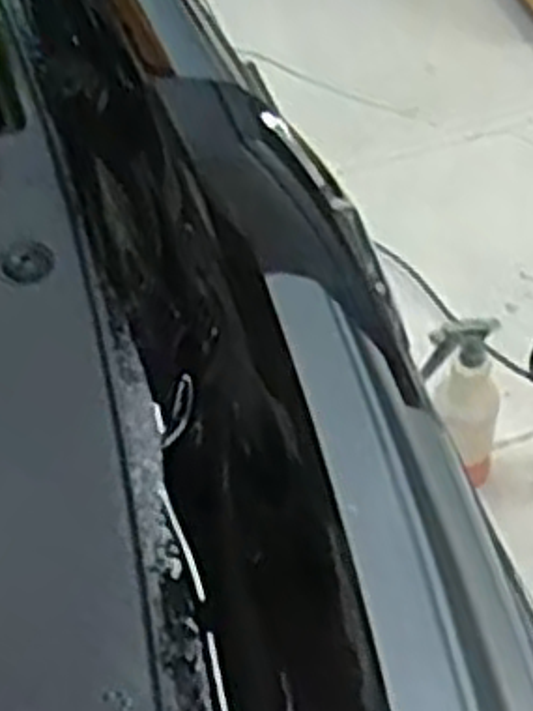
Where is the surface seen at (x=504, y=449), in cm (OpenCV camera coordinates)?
(33.0, 13.1, 163.9)

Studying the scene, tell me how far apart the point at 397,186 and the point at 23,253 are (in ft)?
5.225

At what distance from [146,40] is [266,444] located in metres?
0.259

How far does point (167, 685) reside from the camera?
1.160 ft

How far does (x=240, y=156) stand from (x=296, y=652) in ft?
0.823

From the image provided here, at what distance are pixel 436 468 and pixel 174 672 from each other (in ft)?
0.837

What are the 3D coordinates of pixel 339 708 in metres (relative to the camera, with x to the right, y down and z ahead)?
(0.024, 0.116, 0.386)

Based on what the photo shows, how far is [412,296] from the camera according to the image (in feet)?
6.078

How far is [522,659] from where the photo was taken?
1.753 feet

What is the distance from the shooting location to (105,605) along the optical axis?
0.365 meters

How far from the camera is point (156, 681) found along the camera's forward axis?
35.3 cm

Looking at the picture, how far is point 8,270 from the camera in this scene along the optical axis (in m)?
0.460

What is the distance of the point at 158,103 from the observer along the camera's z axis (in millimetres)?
561

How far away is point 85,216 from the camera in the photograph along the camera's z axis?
0.486m

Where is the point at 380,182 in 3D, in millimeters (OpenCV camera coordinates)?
(190, -284, 2003)

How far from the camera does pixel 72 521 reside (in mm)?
383
